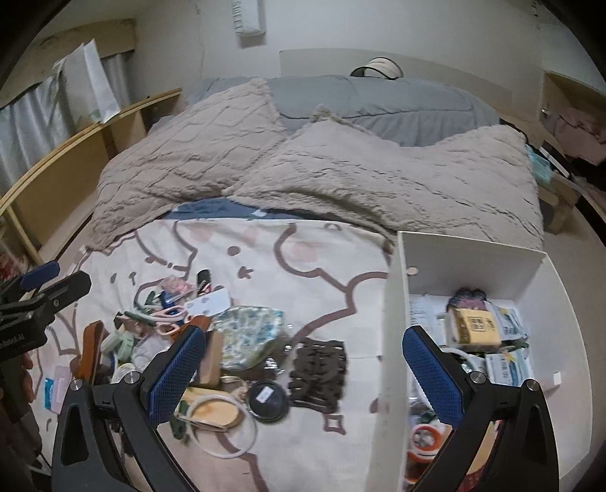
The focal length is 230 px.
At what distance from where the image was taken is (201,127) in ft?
1.822

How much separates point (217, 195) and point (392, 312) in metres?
0.522

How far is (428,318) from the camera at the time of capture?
26.4 centimetres

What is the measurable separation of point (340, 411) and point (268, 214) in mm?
386

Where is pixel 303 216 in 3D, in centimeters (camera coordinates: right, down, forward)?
(-0.4, -8.6, 44.6)

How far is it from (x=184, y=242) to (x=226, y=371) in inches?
11.44

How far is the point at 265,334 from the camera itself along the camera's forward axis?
0.243 meters

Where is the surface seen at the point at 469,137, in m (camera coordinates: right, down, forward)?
(0.398, -0.301, 0.403)

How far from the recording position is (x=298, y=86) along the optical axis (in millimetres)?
627

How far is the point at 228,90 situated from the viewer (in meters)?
0.570

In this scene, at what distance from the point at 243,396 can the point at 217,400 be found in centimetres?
3.1

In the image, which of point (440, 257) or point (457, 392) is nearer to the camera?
point (457, 392)

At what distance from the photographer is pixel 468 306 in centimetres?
27.3

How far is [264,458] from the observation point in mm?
185

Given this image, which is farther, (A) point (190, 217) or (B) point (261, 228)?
(A) point (190, 217)

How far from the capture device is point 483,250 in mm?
240

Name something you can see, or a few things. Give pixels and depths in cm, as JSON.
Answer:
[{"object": "bedspread", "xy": [322, 265], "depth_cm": 36.4}, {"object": "box", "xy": [473, 260], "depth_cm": 25.5}, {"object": "black round tin", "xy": [266, 395], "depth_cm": 22.9}, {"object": "floral pouch", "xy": [249, 333], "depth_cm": 26.4}, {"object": "yellow carton", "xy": [474, 329], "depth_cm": 21.6}]

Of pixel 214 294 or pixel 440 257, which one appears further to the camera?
pixel 214 294
